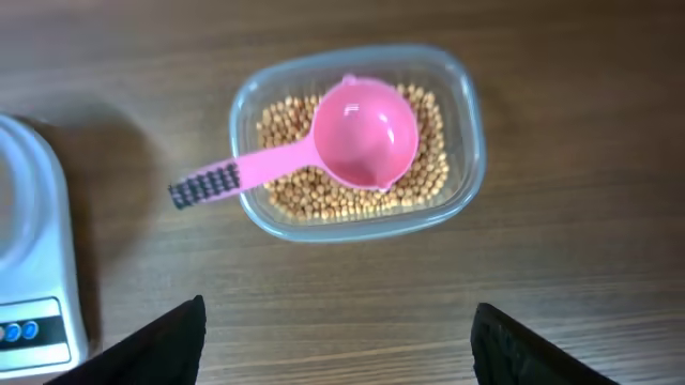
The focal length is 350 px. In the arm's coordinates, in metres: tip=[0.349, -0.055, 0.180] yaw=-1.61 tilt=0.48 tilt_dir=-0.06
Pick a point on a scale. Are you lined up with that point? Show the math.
Scale: pixel (44, 341)
Going straight down, the gripper lands at: (336, 245)
Offset right in the picture ≈ -0.231 m
Offset up in the picture ≈ -0.078 m
Picture right, in the arm's axes = (cos(yaw), sin(yaw)) = (cos(-1.61), sin(-1.61)) = (-0.039, -0.999)
Picture up, in the arm's axes = (-sin(yaw), cos(yaw)) = (0.999, -0.039)
Move = offset right × picture right + offset up × picture up = -0.231 × (-0.039, -0.999) + (-0.078) × (0.999, -0.039) = (-0.069, 0.234) m
New position = tip + move = (0.349, -0.055) + (-0.069, 0.234) = (0.280, 0.179) m
Length of the move = √((-0.069)² + 0.234²) = 0.244 m
Lined up (within 0.02 m)? 0.244 ≥ 0.02, so no
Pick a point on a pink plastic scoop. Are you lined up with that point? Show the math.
Pink plastic scoop: pixel (360, 143)
Going straight down, the gripper lands at: (336, 245)
Offset right in the picture ≈ 0.017 m
Offset up in the picture ≈ 0.079 m
Picture right, in the arm's axes = (cos(yaw), sin(yaw)) = (cos(-1.61), sin(-1.61)) = (-0.039, -0.999)
Picture up, in the arm's axes = (-sin(yaw), cos(yaw)) = (0.999, -0.039)
Move = offset right × picture right + offset up × picture up = 0.017 × (-0.039, -0.999) + 0.079 × (0.999, -0.039) = (0.078, -0.020) m
New position = tip + move = (0.349, -0.055) + (0.078, -0.020) = (0.427, -0.075) m
Length of the move = √(0.078² + (-0.020)²) = 0.081 m
Lined up (within 0.02 m)? 0.081 ≥ 0.02, so no
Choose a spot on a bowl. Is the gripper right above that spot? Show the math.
Bowl: pixel (422, 65)
Going straight down, the gripper lands at: (336, 245)
Offset right in the picture ≈ 0.056 m
Offset up in the picture ≈ 0.125 m
Picture right, in the arm's axes = (cos(yaw), sin(yaw)) = (cos(-1.61), sin(-1.61)) = (-0.039, -0.999)
Picture up, in the arm's axes = (-sin(yaw), cos(yaw)) = (0.999, -0.039)
Move = offset right × picture right + offset up × picture up = 0.056 × (-0.039, -0.999) + 0.125 × (0.999, -0.039) = (0.123, -0.061) m
New position = tip + move = (0.349, -0.055) + (0.123, -0.061) = (0.472, -0.116) m
Length of the move = √(0.123² + (-0.061)²) = 0.137 m
Lined up (within 0.02 m)? 0.137 ≥ 0.02, so no
